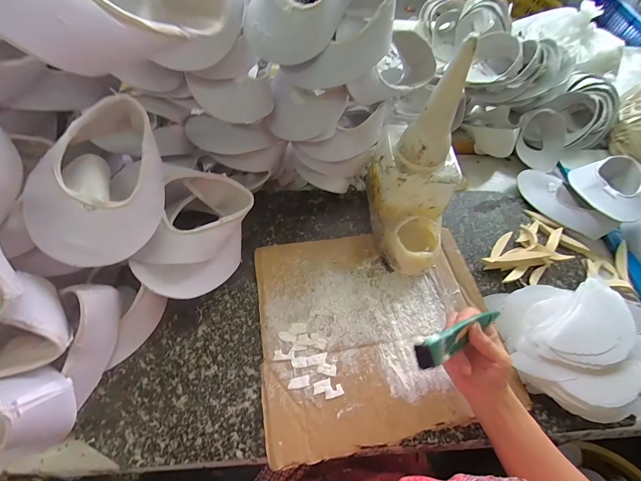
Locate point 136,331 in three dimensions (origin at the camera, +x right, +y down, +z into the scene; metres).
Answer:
(-0.233, 0.115, 0.376)

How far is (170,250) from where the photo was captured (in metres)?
0.36

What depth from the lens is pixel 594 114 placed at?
63.0 centimetres

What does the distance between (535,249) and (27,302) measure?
667 mm

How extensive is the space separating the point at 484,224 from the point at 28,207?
62.2 centimetres

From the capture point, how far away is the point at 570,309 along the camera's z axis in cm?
39.4

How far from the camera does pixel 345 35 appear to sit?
37.8cm

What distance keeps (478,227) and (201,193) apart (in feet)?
1.49

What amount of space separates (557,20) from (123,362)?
1240mm

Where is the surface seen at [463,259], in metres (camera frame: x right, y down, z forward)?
(0.228, 0.029, 0.472)

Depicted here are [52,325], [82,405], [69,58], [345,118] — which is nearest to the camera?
[69,58]

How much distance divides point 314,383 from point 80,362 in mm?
262

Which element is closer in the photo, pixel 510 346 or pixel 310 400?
pixel 310 400

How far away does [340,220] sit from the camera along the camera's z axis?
19.61 inches

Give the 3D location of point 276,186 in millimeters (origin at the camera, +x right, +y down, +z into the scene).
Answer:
(-82, -99, 546)

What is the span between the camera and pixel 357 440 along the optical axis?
0.34 m

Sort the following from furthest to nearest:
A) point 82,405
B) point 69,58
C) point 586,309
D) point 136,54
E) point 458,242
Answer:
point 458,242
point 586,309
point 82,405
point 136,54
point 69,58

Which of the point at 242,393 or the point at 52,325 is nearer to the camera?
the point at 52,325

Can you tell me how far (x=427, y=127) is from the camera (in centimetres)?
38.0

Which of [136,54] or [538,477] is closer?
[136,54]

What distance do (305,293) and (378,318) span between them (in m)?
0.11

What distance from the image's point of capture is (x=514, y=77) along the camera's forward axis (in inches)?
20.87

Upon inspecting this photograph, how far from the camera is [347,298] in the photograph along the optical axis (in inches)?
16.60
